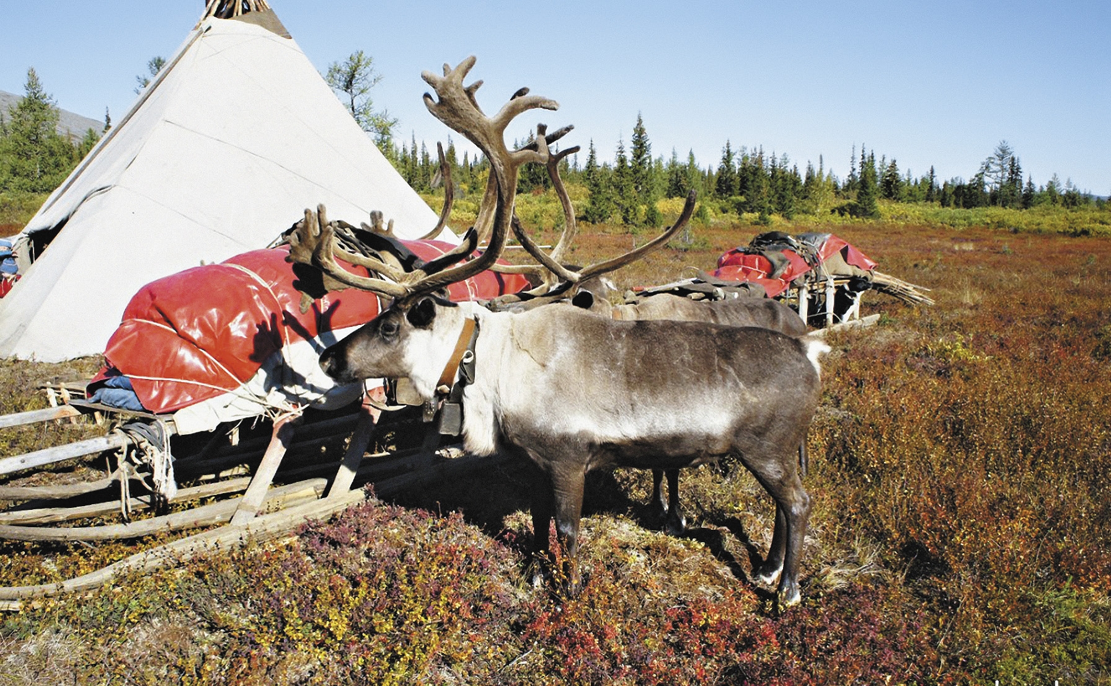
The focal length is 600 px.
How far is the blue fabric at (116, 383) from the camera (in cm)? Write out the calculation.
Edge pixels: (103, 382), (132, 385)
Real size ≈ 22.8 cm
Apparent size = √((132 − 103)² + (385 − 382)²) = 29 px
Depth = focal length × real size / apparent size = 600 × 22.8 / 29 = 471.7 cm
